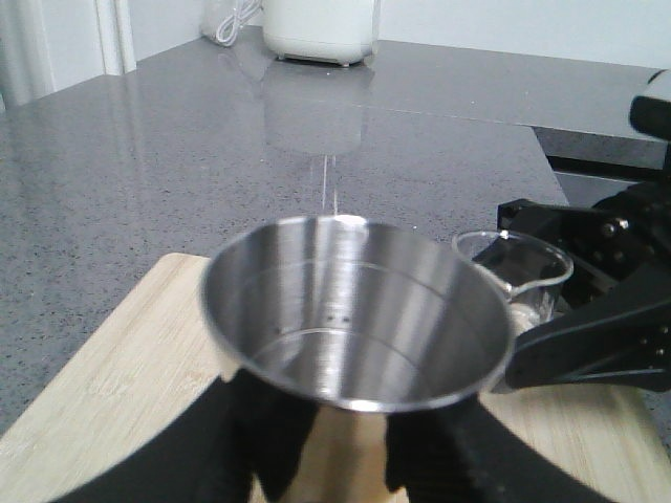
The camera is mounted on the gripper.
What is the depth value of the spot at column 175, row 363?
9.9 inches
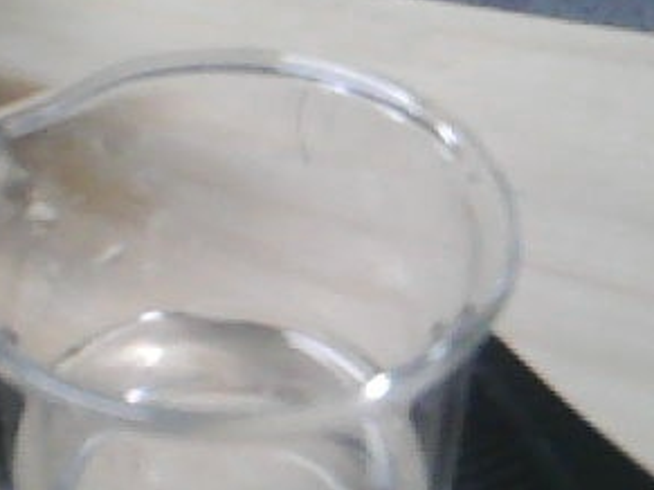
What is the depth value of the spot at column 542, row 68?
10.4 inches
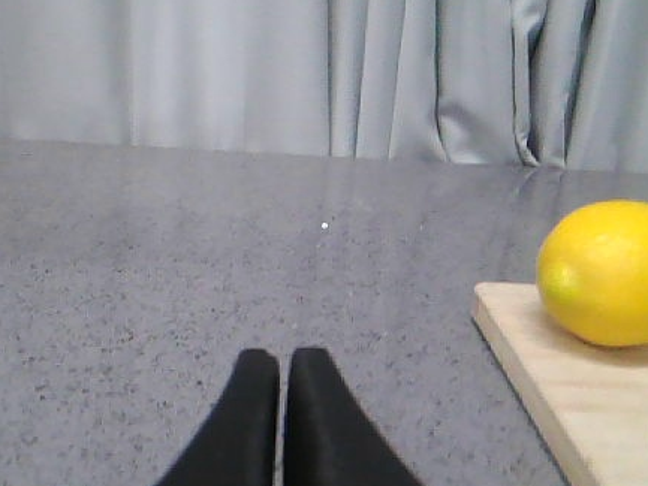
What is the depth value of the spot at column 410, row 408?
12.7 inches
